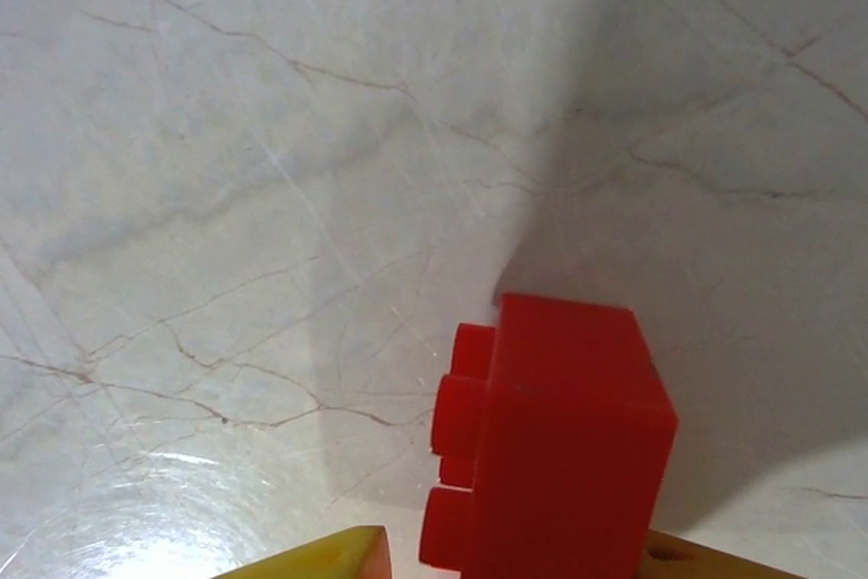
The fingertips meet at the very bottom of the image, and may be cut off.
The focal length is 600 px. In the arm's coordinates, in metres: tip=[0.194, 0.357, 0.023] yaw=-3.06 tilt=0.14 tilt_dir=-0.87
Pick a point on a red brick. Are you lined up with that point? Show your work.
Red brick: at (558, 483)
Spot straight below the gripper: (492, 558)
Gap right in the image ≈ 0.008 m
Gap up in the image ≈ 0.028 m
Image right, in the arm's axes = (cos(yaw), sin(yaw)) = (cos(-3.06), sin(-3.06)) = (-0.997, -0.082)
Image up, in the arm's axes = (-sin(yaw), cos(yaw)) = (0.082, -0.997)
Move = gap right × image right + gap up × image up = 0.008 × (-0.997, -0.082) + 0.028 × (0.082, -0.997) = (-0.006, -0.029) m
Target = tip + move = (0.194, 0.357) + (-0.006, -0.029) = (0.188, 0.328) m
Length of the move = √((-0.006)² + (-0.029)²) = 0.030 m
Lined up (within 0.02 m)? 0.030 ≥ 0.02, so no
